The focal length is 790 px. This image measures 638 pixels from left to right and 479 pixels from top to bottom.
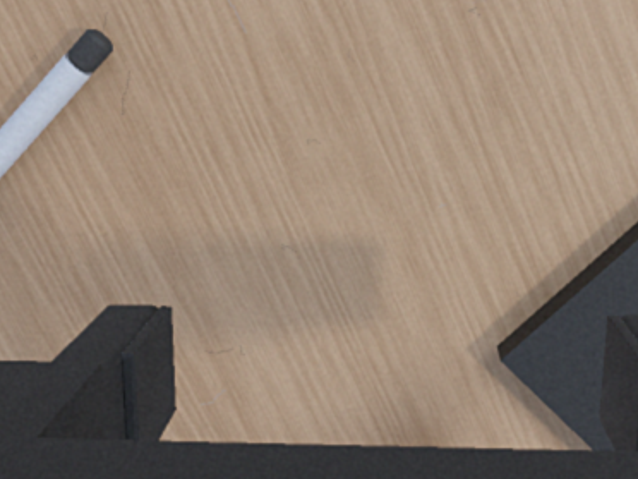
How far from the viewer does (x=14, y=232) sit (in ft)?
0.739

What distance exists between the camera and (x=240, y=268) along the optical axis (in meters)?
0.221

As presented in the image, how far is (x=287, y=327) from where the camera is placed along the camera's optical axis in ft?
0.736

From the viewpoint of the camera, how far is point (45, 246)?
0.225 metres

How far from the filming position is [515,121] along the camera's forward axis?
20.1 centimetres

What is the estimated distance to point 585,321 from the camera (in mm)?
204

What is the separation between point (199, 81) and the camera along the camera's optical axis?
0.207 m

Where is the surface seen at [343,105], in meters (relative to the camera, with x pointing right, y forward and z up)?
(0.007, 0.205, 0.035)

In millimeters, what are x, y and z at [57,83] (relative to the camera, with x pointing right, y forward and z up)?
(-66, 203, 40)

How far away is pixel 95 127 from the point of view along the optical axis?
0.214m

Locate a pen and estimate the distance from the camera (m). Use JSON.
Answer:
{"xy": [0, 151], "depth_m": 0.210}
